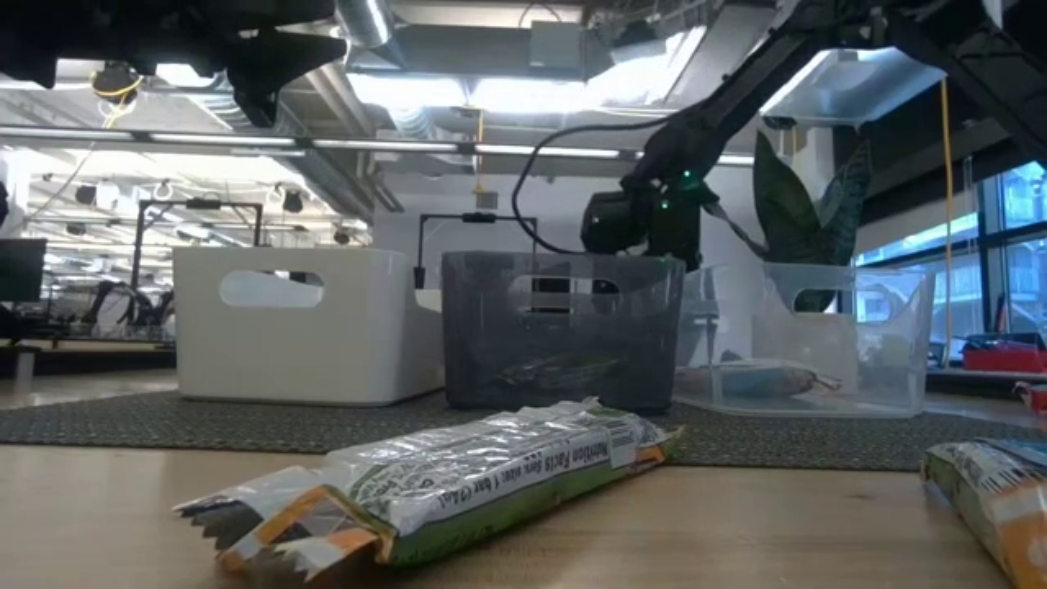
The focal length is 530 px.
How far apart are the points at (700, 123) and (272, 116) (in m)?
0.424
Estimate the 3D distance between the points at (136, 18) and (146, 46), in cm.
1.8
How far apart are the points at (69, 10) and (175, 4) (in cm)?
6.8
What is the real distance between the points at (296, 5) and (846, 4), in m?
0.473
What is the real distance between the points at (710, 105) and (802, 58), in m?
0.094
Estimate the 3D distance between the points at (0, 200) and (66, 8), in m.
0.158
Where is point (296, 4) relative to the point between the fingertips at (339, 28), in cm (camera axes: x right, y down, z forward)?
-1.8, -0.2, -2.8
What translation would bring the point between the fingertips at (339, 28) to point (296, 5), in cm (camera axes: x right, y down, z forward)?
-1.8, -0.1, -2.8
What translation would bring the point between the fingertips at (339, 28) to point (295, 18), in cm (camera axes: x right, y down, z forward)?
-2.0, 0.7, -2.6
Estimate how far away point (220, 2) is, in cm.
33.3
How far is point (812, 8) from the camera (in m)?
0.516
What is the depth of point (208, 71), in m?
0.383
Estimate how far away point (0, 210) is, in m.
0.408
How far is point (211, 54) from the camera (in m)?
0.387
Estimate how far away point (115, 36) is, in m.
0.350
